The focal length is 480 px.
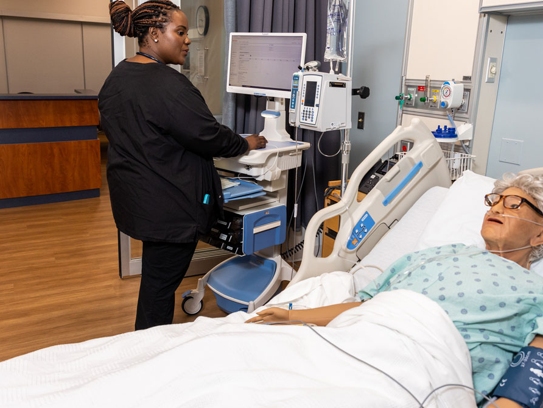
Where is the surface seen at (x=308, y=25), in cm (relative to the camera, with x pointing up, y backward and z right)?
(109, -293, 23)

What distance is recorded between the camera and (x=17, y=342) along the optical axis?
89.6 inches

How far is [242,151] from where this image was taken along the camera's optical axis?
210cm

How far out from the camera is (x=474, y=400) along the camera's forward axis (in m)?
1.11

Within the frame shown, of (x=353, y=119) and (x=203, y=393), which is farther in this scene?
(x=353, y=119)

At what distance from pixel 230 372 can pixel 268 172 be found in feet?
4.56

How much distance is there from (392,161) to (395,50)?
923mm

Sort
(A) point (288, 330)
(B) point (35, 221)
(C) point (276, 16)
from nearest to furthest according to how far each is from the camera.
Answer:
(A) point (288, 330), (C) point (276, 16), (B) point (35, 221)

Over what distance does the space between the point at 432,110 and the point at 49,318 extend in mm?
2205

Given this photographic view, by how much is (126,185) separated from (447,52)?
5.38 feet

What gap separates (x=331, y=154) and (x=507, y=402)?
2.23 metres

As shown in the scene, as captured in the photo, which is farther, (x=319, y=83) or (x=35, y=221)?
(x=35, y=221)

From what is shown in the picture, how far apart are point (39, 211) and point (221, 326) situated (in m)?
3.47

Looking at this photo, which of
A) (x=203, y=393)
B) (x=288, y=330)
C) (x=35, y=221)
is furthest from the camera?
(x=35, y=221)

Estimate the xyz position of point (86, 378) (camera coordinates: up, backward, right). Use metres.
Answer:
(-0.36, -1.03, -0.38)

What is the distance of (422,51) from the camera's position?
2.46 m

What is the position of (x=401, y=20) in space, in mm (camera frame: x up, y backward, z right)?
(1072, -2764, 760)

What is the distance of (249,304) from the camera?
233 centimetres

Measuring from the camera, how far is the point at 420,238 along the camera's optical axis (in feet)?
5.69

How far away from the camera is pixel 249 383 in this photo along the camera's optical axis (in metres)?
0.96

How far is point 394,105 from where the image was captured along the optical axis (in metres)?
2.87

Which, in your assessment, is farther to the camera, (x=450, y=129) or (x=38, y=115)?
(x=38, y=115)

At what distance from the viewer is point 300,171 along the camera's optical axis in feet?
10.2
